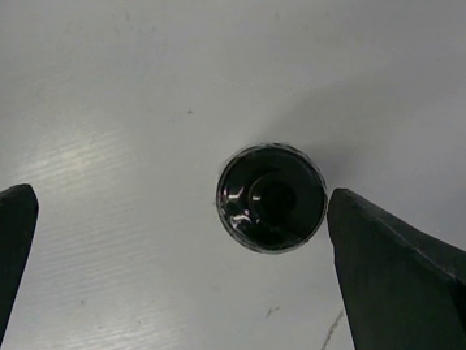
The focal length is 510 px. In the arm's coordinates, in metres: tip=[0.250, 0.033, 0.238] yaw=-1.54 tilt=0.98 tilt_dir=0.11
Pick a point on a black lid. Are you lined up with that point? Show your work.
Black lid: pixel (272, 189)
Spot straight below the gripper: (219, 195)
Gap right in the picture ≈ 0.027 m
Gap up in the picture ≈ 0.003 m
Picture right, in the arm's axes = (cos(yaw), sin(yaw)) = (cos(-1.54), sin(-1.54)) = (0.031, -1.000)
Picture up, in the arm's axes = (-sin(yaw), cos(yaw)) = (1.000, 0.031)
Move = gap right · picture right + gap up · picture up = 0.027 · (0.031, -1.000) + 0.003 · (1.000, 0.031) = (0.004, -0.027) m
Goal = tip + move = (0.250, 0.033) + (0.004, -0.027) = (0.254, 0.006) m
Distance to move = √(0.004² + (-0.027)²) = 0.027 m
Lined up (within 0.02 m)? 0.027 ≥ 0.02, so no
